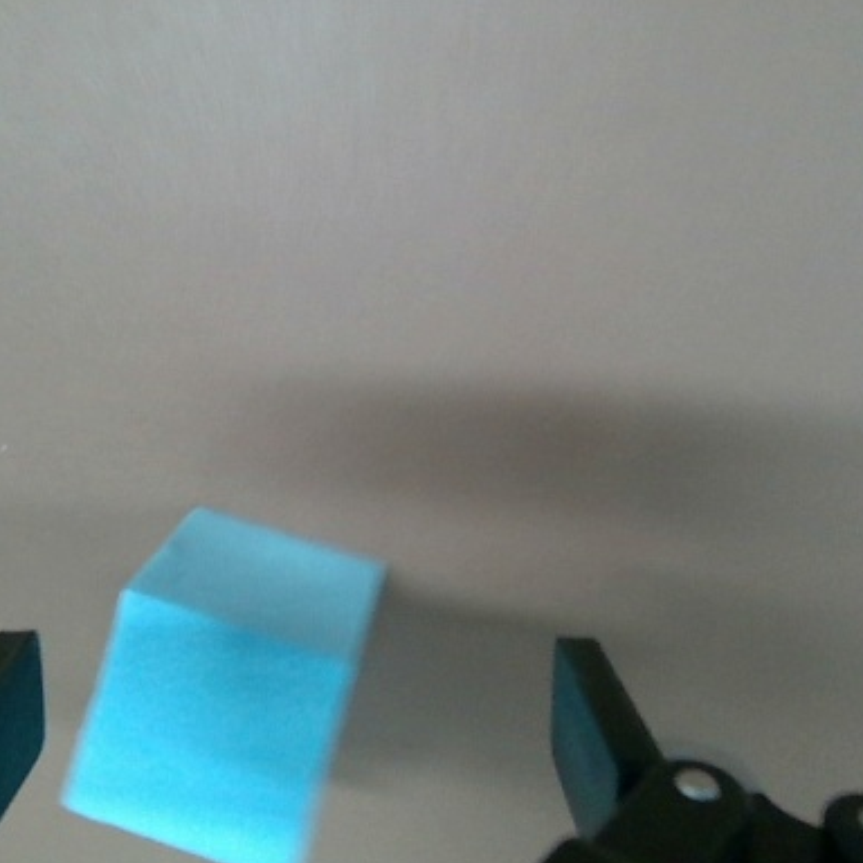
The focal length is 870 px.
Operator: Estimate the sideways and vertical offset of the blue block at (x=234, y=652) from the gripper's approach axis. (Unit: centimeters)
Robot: left by 2 centimeters; down by 2 centimeters
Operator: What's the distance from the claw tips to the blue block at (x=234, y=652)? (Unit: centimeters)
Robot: 5 centimeters
